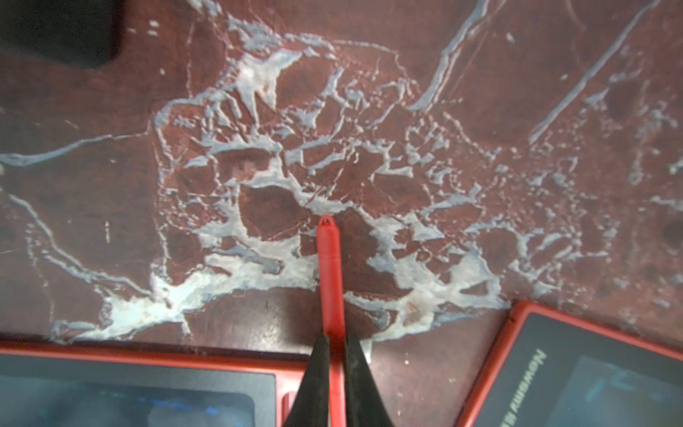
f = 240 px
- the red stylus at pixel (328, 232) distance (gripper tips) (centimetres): 4.4
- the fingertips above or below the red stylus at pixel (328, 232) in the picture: below
